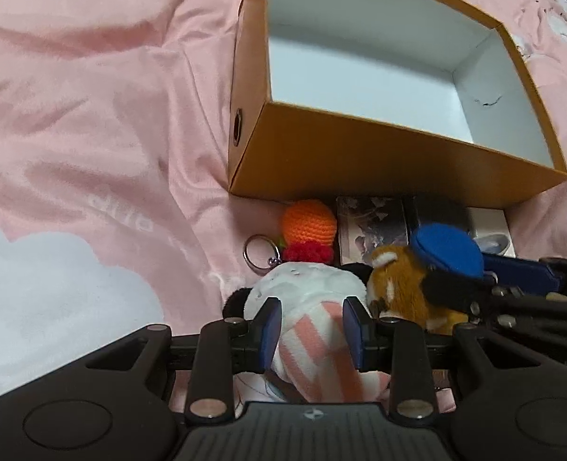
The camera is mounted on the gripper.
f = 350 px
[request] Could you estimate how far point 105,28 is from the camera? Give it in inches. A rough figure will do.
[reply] 9 inches.
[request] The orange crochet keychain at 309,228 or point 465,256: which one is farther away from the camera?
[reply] The orange crochet keychain at 309,228.
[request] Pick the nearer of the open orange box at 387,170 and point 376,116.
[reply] The open orange box at 387,170.
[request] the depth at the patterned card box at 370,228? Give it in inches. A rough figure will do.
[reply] 10 inches.
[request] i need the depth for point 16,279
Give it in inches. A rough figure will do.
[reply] 5 inches.
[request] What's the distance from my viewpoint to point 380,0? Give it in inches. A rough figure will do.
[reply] 12 inches.
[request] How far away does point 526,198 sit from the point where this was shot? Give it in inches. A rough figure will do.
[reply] 12 inches.
